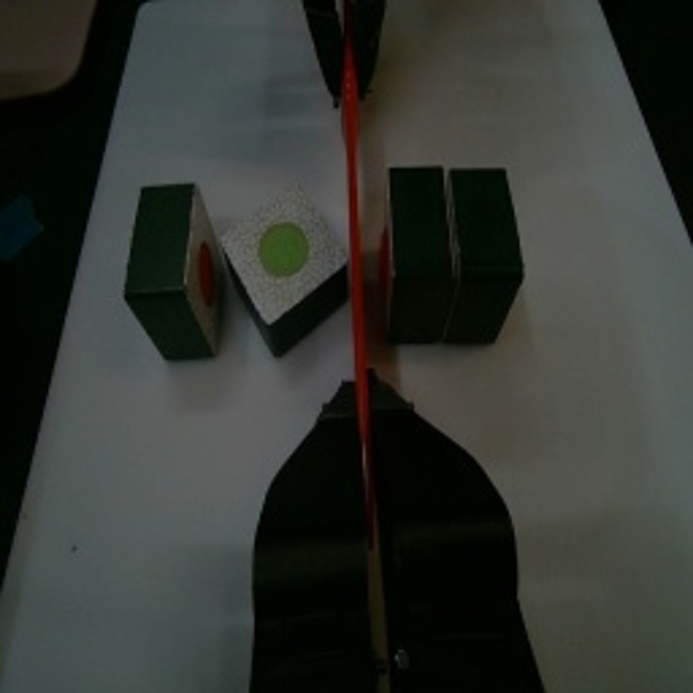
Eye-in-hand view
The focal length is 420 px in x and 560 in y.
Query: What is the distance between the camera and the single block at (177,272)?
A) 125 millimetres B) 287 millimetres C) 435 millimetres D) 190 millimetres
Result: A)
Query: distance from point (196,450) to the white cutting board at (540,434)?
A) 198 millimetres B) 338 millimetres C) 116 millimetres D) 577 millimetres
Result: C)
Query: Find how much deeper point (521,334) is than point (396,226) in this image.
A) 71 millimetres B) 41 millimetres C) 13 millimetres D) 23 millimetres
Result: D)
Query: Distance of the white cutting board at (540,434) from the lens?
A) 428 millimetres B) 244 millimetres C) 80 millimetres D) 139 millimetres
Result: D)
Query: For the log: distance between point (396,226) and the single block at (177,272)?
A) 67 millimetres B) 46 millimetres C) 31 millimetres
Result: A)
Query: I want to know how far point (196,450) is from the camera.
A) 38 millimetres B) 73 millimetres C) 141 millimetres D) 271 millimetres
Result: C)
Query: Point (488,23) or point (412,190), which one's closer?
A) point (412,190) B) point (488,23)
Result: A)
